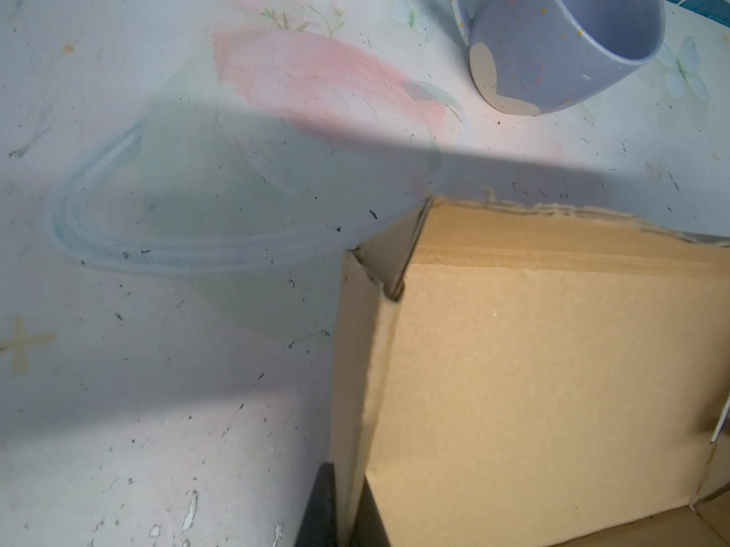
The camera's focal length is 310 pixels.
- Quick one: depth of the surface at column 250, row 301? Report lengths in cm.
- approximately 16.5 cm
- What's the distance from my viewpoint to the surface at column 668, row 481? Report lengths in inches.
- approximately 8.2 in
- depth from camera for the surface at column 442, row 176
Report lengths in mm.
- approximately 237 mm
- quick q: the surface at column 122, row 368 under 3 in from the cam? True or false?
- false
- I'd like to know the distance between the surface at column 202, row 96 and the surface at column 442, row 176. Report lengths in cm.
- approximately 16.5 cm
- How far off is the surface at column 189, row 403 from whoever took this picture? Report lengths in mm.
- approximately 145 mm
